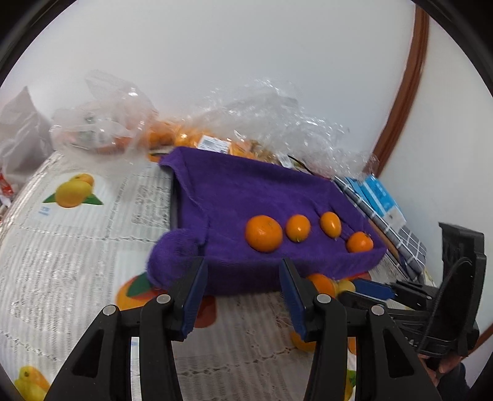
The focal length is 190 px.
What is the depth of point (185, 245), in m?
0.137
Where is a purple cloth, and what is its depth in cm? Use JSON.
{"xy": [223, 190], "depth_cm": 27.2}
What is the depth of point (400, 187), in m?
0.537
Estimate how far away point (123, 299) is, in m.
0.114
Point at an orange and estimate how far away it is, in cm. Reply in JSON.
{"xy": [262, 230], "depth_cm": 19.0}
